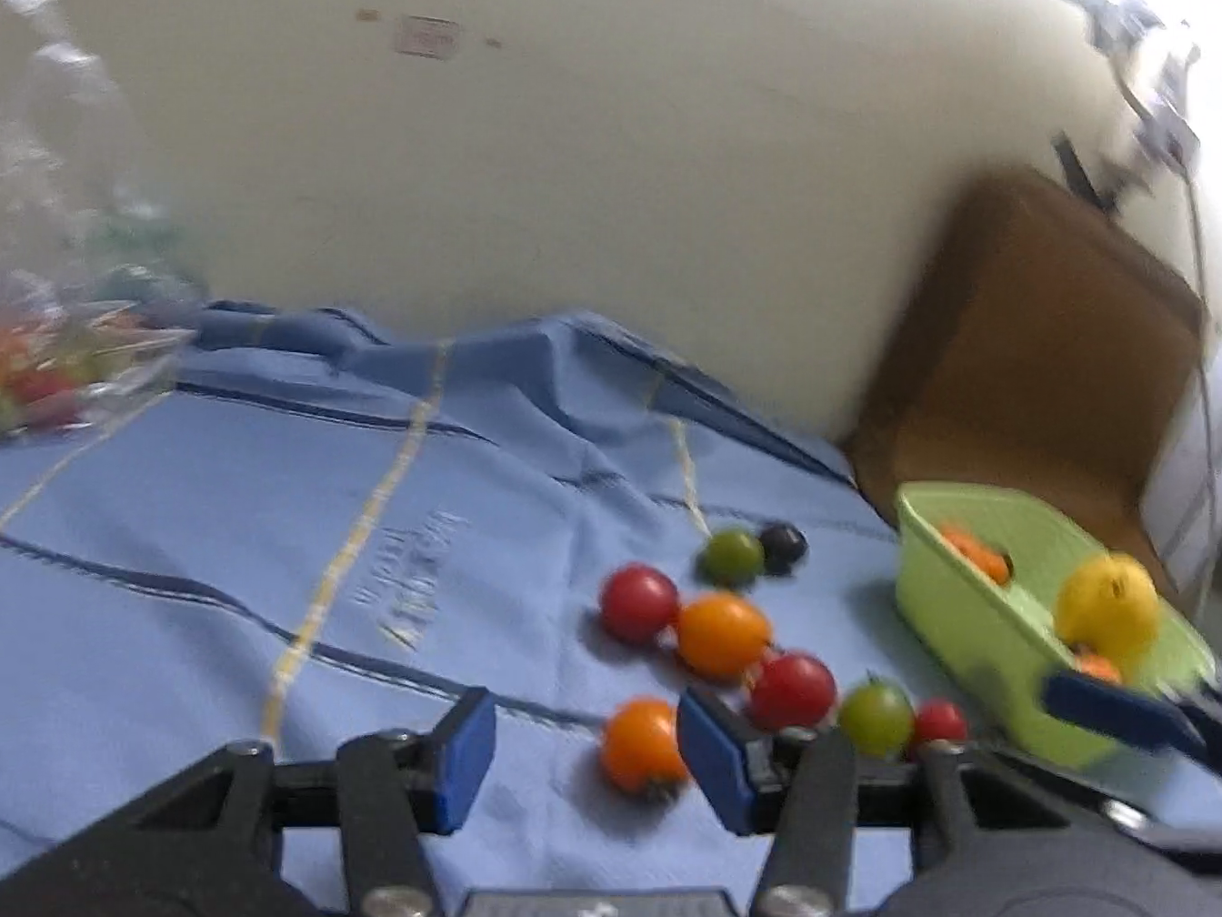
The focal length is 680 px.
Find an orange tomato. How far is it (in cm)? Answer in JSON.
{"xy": [637, 747], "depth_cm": 17.5}
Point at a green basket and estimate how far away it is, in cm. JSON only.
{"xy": [991, 636], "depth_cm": 24.3}
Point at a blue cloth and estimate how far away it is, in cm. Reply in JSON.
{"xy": [117, 632], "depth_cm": 17.5}
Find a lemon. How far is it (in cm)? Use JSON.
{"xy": [1107, 608], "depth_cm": 26.9}
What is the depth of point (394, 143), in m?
0.328
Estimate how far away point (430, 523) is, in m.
0.270
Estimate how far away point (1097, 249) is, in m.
0.364
